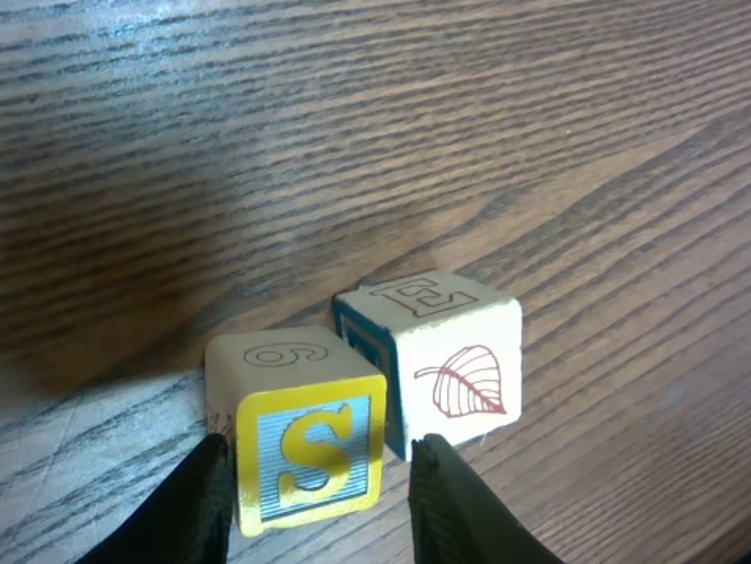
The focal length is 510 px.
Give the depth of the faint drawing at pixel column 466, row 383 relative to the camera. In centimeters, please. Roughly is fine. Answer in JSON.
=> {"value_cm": 10}
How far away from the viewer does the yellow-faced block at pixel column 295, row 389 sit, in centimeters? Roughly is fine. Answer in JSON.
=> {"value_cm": 9}
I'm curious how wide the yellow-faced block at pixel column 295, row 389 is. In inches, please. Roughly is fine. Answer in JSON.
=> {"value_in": 1}
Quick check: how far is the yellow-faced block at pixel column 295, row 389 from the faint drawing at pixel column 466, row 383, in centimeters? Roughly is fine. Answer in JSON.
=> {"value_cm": 4}
